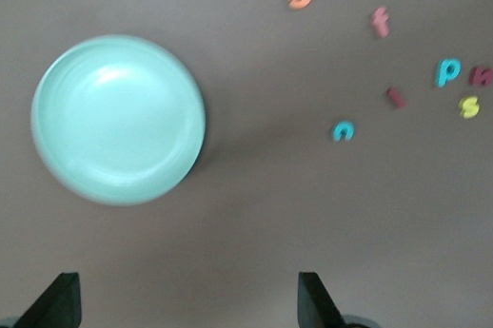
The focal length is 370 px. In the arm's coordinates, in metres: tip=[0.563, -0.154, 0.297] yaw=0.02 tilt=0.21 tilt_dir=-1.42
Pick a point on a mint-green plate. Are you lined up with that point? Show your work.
Mint-green plate: pixel (118, 120)
Going straight down, the gripper lands at: (197, 123)
Error right in the image ≈ -0.095 m
Error up in the image ≈ 0.004 m
Image right, in the arm's axes = (cos(yaw), sin(yaw)) = (cos(0.02), sin(0.02)) = (1.000, 0.020)
Image up, in the arm's axes = (-sin(yaw), cos(yaw)) = (-0.020, 1.000)
Move = error right × image right + error up × image up = -0.095 × (1.000, 0.020) + 0.004 × (-0.020, 1.000) = (-0.095, 0.002) m
Target = tip + move = (0.563, -0.154) + (-0.095, 0.002) = (0.468, -0.152) m
Distance to move = √((-0.095)² + 0.002²) = 0.095 m
Lined up (within 0.02 m)? 0.095 ≥ 0.02, so no
